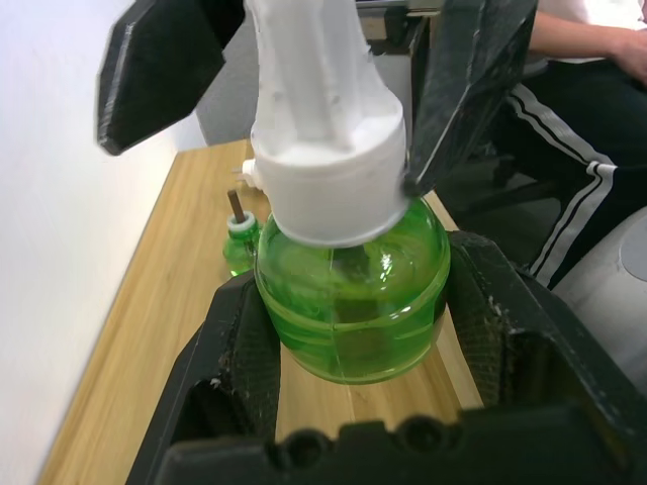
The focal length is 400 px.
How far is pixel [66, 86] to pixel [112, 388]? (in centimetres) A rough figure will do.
24
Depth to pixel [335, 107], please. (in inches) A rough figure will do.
2
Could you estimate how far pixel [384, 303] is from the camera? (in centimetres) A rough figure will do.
7
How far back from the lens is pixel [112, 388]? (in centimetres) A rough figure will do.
27
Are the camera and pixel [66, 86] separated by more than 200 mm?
yes
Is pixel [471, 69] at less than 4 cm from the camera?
no
